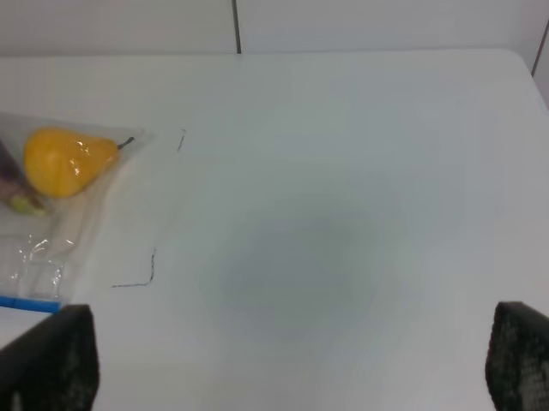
Which is closer to the camera if you compare point (257, 363) and point (259, 107)?
Answer: point (257, 363)
Looking at this photo, what's the depth of point (342, 137)? I need it in cm.
Answer: 56.9 cm
Measure how far point (257, 363) and point (532, 122) are from each other. I need it in cm.
Answer: 40.7 cm
For this photo, is point (111, 124) or point (355, 229) closer to the camera?
Answer: point (355, 229)
Need depth of point (132, 50) from the camera. I need it in cm.
Answer: 69.3 cm
In this picture, how far from the camera is point (532, 122)? I need it in cm.
Answer: 58.2 cm
How far does point (342, 137) sit from point (132, 50)? I need it in cm.
Answer: 31.7 cm
Estimate, in the real 3D scene, the distance from point (259, 107) to point (355, 229). I need it in cm.
Answer: 20.6 cm
